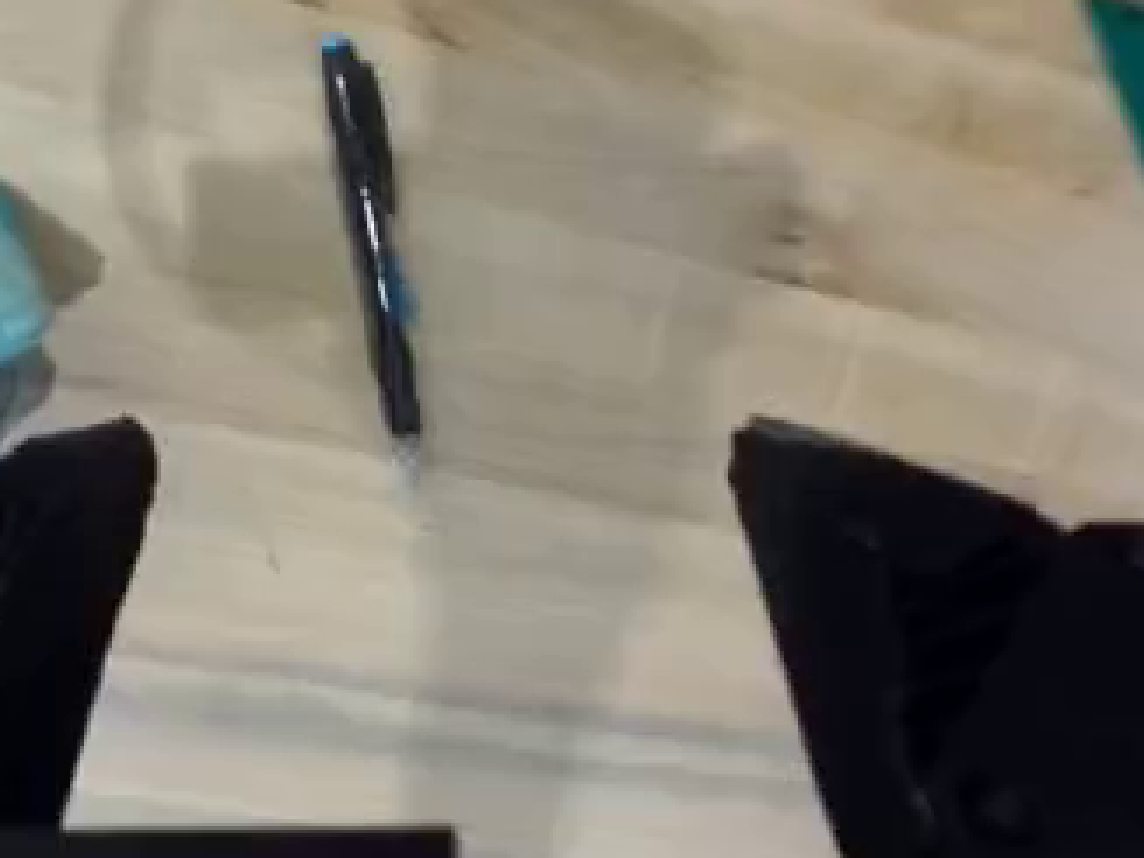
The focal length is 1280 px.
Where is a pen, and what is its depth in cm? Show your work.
Position in the image: (372, 281)
Opposite edges: (342, 37), (414, 448)
Span in pixels = √((414 - 342)² + (448 - 37)²) = 417 px
Real span ≈ 13.2 cm
Depth = focal length × real span / span in pixels = 1280 × 13.2 / 417 = 40.5 cm
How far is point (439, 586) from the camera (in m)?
0.45
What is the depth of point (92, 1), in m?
0.38
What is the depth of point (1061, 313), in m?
0.45
